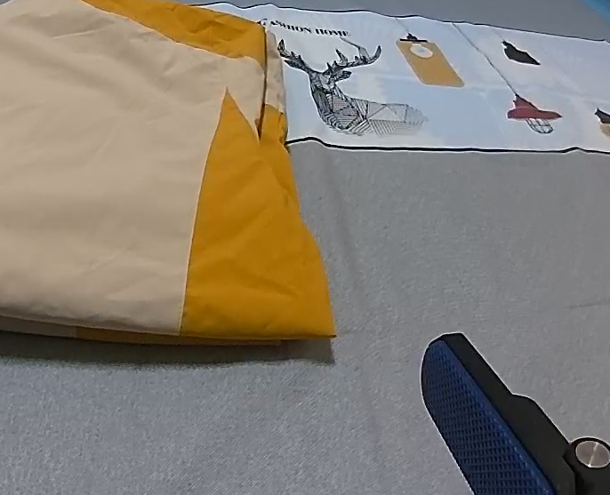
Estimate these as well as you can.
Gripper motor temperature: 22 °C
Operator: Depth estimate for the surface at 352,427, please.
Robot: Roughly 313 mm.
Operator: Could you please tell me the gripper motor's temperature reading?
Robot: The gripper motor temperature is 22 °C.
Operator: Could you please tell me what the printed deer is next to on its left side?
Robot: The printed deer is next to a folded beige and yellow cloth.
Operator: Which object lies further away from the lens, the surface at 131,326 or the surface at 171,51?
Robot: The surface at 171,51.
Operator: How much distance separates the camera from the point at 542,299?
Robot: Roughly 405 mm.
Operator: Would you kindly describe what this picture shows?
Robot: A folded beige and yellow cloth lies on a grey fabric surface near a white printed strip, with a blue and black gripper finger at the lower right.
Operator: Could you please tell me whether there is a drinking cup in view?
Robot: No, there isn't.
